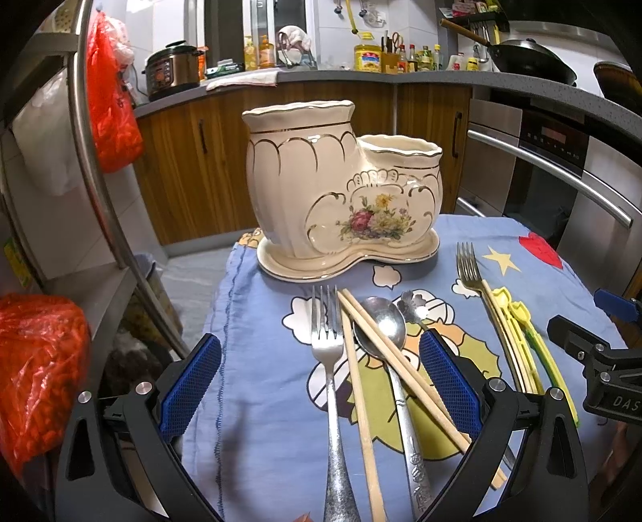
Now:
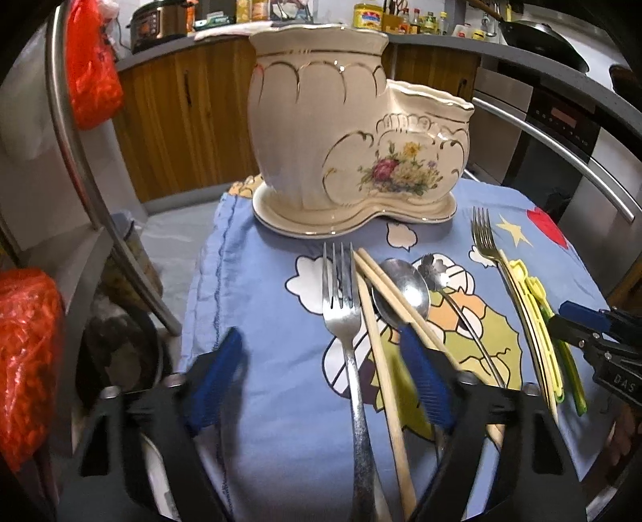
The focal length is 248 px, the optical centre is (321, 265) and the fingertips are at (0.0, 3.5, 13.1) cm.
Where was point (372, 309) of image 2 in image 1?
[352, 340]
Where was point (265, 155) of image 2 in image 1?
[261, 215]
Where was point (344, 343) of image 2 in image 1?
[326, 367]
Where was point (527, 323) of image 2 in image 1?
[508, 346]
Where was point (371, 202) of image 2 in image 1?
[356, 249]
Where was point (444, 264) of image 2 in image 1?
[424, 298]
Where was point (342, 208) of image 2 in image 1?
[328, 255]
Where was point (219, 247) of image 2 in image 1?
[229, 289]
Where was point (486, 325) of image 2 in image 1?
[463, 350]
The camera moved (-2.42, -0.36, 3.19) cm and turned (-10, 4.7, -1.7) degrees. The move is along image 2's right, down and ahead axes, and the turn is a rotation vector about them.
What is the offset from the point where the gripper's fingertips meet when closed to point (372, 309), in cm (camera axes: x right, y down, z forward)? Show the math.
Same point in image 1: (352, 340)
Lens distortion: small
Corrected for the turn = (352, 340) rotated by (10, -4.7, 1.7) degrees = (329, 295)
Shift in x = 329 - 372 = -43 px
Pixels from centre = 329 - 321 = 8 px
Depth = (focal length × move right - pixels from centre × move ahead) / shift = (248 × (-2.42) - 8 × 3.19) / (-43) = (-600.16 - 25.52) / (-43) = -625.68 / (-43) = 14.6 cm
Right of the camera = (x - centre x) × depth / focal length = (372 - 321) × 14.6 / 248 = 3.0 cm
Down from the camera = (y - centre y) × depth / focal length = (309 - 265) × 14.6 / 248 = 2.6 cm
Offset = (right, down, depth) - fingertips = (3.0, 2.6, 14.6) - (0.0, 3.5, 13.1) = (3.0, -0.9, 1.5) cm
Is that point where the fingertips would close? no
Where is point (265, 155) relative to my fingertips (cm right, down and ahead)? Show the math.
Same point in image 1: (261, 215)
Lens distortion: too large to triangulate
Depth by eye ≈ 13.7 cm
Right of the camera ≈ -3.4 cm
Down from the camera ≈ -6.6 cm
Offset = (right, down, depth) - fingertips = (-3.4, -6.6, 13.7) - (0.0, 3.5, 13.1) = (-3.4, -10.1, 0.6) cm
Is that point where the fingertips would close? no
